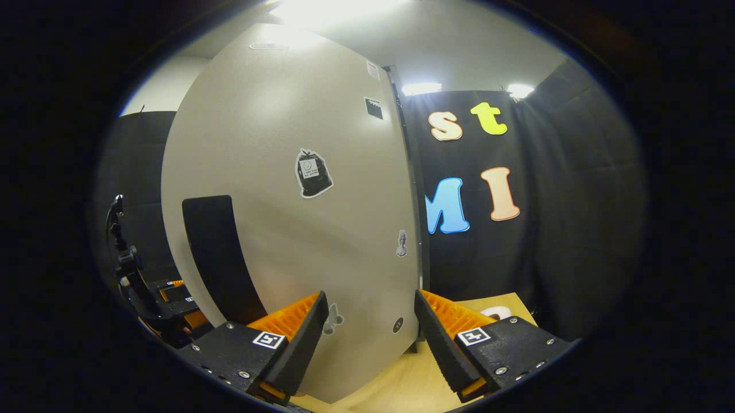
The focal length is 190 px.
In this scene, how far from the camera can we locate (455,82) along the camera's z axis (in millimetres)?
894

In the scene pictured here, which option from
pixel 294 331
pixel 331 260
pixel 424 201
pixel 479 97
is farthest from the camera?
pixel 479 97

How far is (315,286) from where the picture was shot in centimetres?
16.8

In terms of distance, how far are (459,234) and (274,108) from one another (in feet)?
2.921

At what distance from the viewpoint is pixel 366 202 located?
235 millimetres

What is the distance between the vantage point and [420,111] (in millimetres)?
1002

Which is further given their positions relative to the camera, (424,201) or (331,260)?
(424,201)

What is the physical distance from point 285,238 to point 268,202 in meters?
0.039

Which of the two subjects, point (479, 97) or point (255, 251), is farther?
point (479, 97)

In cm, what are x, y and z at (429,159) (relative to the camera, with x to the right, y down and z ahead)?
(33.4, -31.7, 92.7)

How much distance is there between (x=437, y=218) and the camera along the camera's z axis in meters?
0.852

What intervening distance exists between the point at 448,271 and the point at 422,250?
23.36 inches

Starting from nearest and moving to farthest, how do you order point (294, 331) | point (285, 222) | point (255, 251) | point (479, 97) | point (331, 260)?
point (294, 331) → point (255, 251) → point (285, 222) → point (331, 260) → point (479, 97)

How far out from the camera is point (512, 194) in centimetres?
72.0

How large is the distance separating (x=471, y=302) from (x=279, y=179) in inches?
35.63

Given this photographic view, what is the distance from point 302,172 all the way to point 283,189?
0.093 ft

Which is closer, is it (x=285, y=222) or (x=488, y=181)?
(x=285, y=222)

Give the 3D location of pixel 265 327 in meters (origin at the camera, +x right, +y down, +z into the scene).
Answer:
(-0.062, 0.080, 0.075)

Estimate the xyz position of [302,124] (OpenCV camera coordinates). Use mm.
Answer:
(-70, -104, 165)

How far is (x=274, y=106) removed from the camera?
13.6 centimetres

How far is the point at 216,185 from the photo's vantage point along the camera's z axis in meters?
0.098

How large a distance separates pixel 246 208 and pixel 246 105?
0.109 meters

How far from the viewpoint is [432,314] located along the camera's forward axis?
99mm
